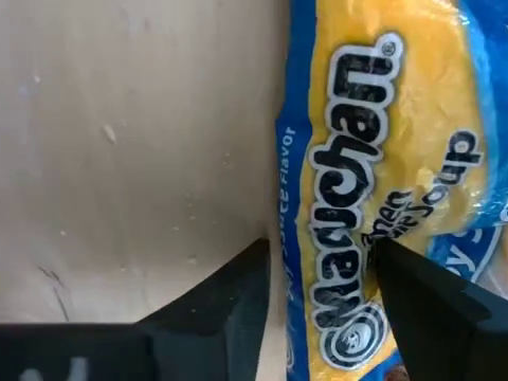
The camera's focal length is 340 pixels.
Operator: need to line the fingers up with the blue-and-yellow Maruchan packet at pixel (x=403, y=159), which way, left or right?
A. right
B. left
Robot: A
